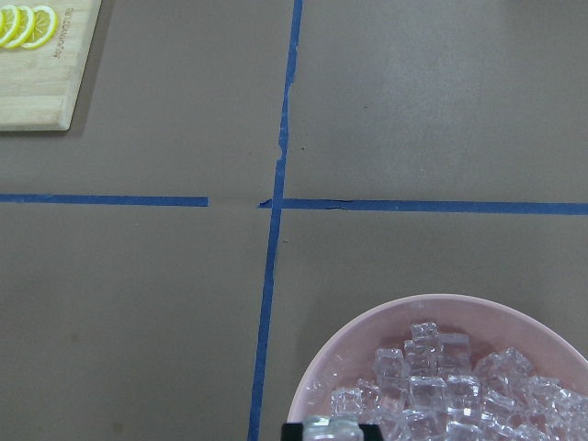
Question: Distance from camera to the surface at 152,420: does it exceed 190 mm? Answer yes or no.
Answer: Yes.

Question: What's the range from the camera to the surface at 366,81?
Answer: 43.3 cm, roughly.

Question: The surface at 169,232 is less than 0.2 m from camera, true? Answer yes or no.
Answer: No.

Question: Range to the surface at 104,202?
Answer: It's roughly 45.8 cm from the lens.

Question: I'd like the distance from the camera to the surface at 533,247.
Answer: It's 36.2 cm away.

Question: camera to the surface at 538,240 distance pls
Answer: 36.2 cm.

